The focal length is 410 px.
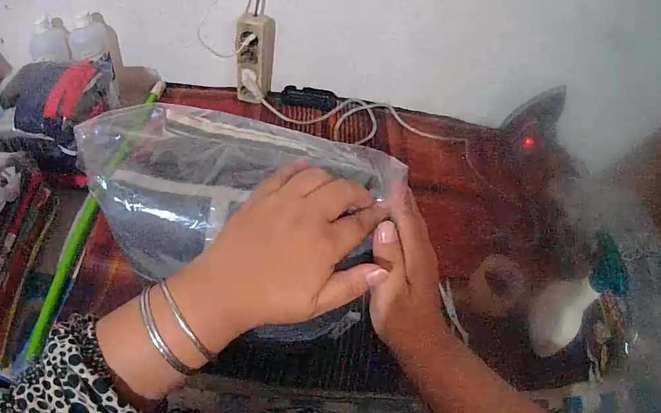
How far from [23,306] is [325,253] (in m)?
0.542

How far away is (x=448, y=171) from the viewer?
779 millimetres

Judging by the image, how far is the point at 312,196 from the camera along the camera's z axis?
0.898 ft

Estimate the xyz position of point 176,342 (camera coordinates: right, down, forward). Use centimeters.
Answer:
(-10.0, 8.7, 24.1)

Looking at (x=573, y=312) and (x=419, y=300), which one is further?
(x=573, y=312)

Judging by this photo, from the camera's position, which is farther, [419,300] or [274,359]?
[274,359]

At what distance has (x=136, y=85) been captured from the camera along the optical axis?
0.809m

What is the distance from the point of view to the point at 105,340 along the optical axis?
24.2 centimetres

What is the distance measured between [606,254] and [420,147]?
0.424 meters

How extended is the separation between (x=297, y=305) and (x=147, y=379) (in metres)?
0.118

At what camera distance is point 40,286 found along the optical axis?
537 millimetres

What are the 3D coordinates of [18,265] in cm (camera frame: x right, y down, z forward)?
(-46.8, 7.3, 47.7)

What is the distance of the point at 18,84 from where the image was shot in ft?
1.740

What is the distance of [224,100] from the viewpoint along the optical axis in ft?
2.739

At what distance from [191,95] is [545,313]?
814 millimetres

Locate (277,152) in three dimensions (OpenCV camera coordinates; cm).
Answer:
(-4.5, -4.6, 34.2)

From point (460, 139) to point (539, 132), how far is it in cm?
17.9

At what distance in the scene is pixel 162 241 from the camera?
1.001 feet

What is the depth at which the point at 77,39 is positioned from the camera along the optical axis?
688 millimetres

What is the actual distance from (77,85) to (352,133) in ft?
1.760
